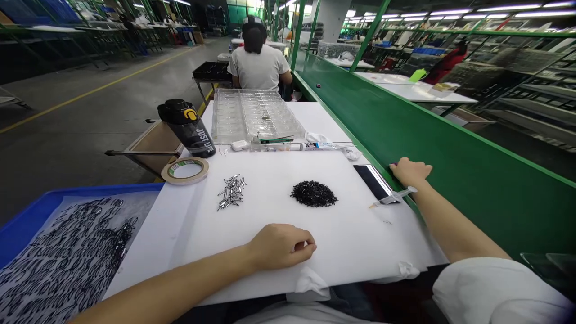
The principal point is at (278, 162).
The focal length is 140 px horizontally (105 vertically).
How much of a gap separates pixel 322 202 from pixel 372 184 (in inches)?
6.76

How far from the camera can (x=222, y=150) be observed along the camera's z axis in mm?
461

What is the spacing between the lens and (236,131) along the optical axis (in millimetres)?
533

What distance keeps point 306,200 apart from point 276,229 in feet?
0.392

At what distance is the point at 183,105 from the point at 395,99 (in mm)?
1194

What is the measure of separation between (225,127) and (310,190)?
0.417 metres

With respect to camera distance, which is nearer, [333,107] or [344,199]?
[344,199]

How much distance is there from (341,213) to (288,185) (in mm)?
142

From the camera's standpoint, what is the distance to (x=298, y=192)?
34.0 cm

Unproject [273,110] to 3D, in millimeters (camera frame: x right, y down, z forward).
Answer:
(-23, -320, 654)

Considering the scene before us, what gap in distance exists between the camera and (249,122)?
56.4 centimetres

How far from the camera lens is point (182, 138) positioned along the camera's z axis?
0.367 m

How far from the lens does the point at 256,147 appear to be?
0.461m

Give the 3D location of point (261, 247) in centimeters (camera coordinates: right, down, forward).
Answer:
(-2.5, 16.9, 21.3)

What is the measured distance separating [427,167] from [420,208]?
0.167 meters

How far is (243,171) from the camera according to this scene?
0.383 metres

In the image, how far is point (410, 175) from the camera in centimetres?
38.0

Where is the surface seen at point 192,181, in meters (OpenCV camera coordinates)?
(-0.217, 0.063, 0.359)

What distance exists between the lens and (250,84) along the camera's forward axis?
1157 millimetres
